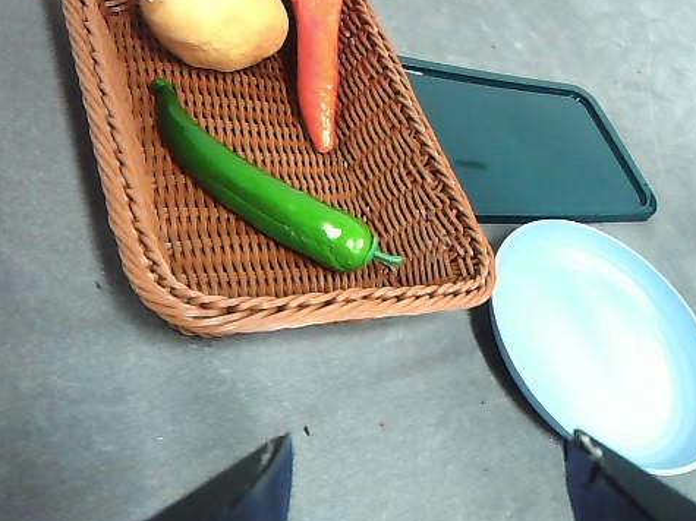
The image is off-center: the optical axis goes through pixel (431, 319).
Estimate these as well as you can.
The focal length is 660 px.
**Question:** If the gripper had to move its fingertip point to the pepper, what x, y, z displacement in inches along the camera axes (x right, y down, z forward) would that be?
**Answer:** -3.5, -3.6, 8.5

